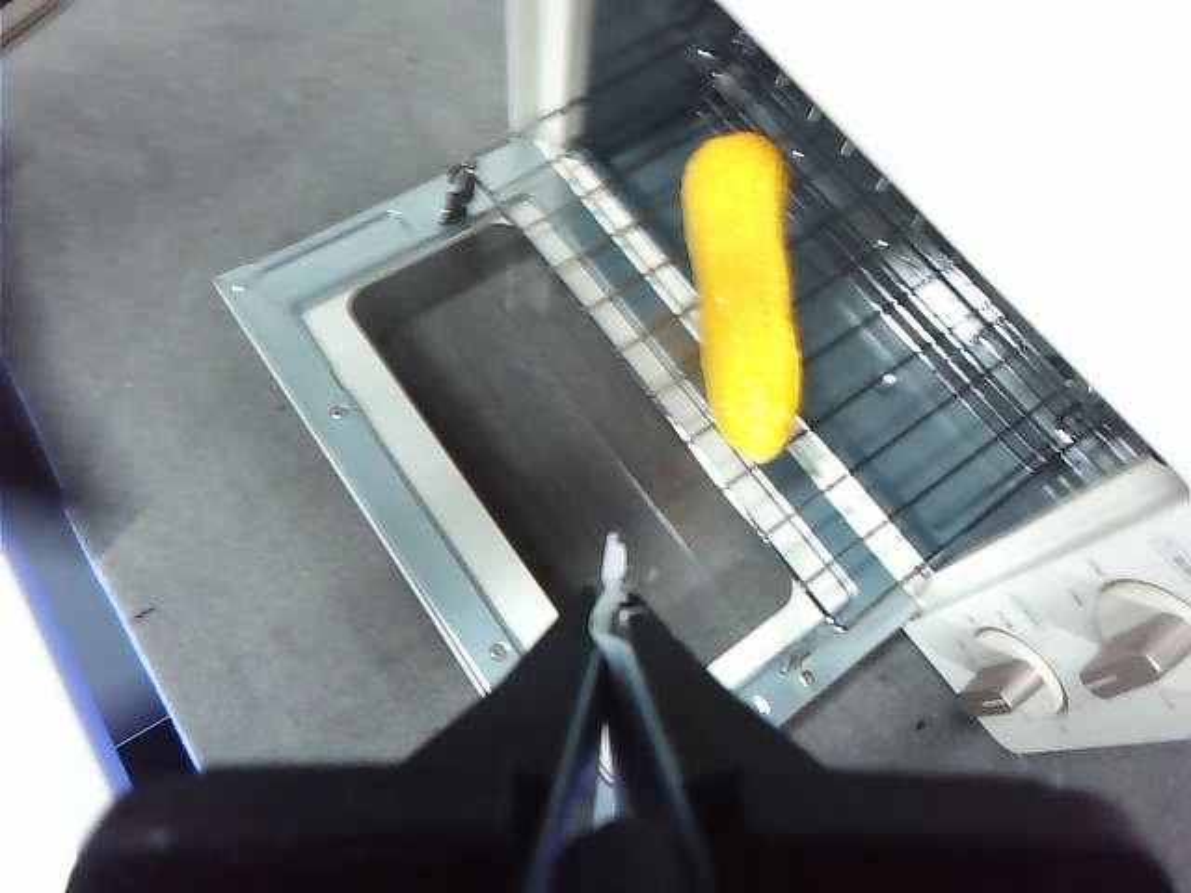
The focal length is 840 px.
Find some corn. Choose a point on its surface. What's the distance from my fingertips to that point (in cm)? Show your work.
Where the fingertips would meet: at (609, 605), depth ≈ 13.4 cm
Corn: at (743, 287), depth ≈ 30.6 cm
Ahead = object depth − fingertip depth = 30.6 − 13.4 = 17.2 cm
Right of the fingertips ≈ 4.9 cm
Down from the fingertips ≈ -8.3 cm
Distance = √(ahead² + right² + down²) = √(17.2² + 4.9² + (-8.3)²) = 19.7 cm
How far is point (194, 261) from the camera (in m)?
0.41
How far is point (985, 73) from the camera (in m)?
0.21
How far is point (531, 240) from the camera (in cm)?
40.6
